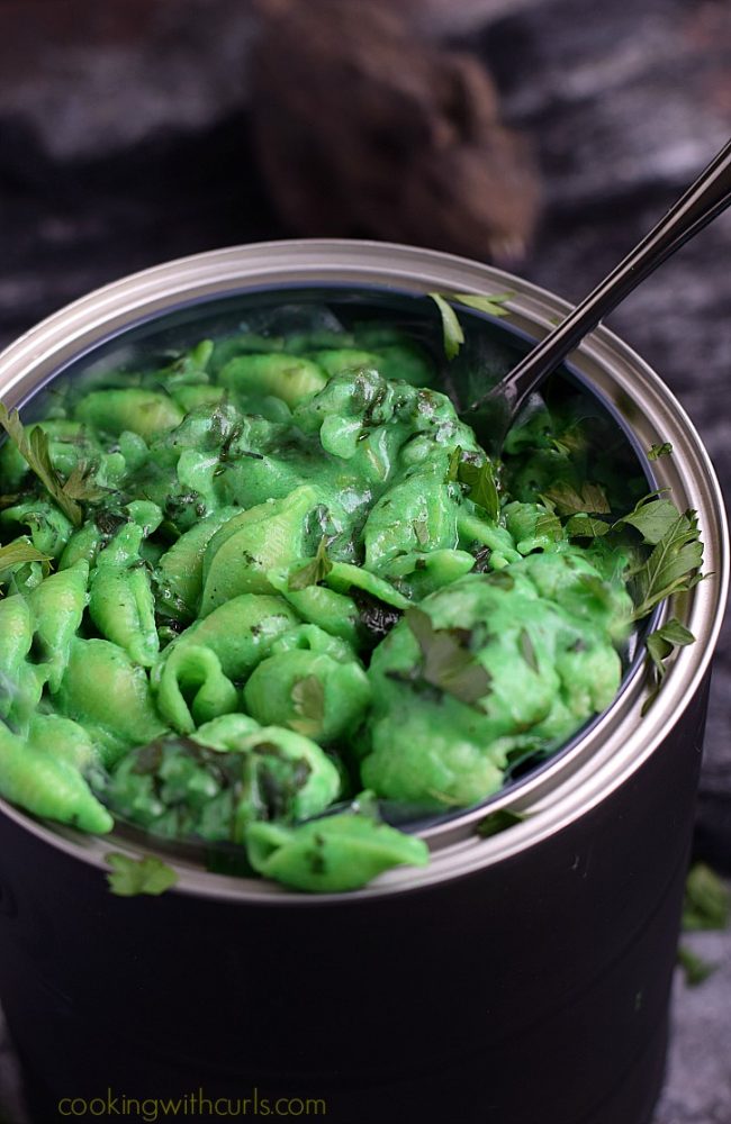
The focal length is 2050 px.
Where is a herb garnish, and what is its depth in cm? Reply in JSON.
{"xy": [669, 564], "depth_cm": 36.4}
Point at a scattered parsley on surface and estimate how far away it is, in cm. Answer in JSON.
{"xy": [138, 875], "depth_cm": 33.1}
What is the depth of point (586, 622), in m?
0.35
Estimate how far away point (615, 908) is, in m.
0.37
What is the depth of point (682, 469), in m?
0.38
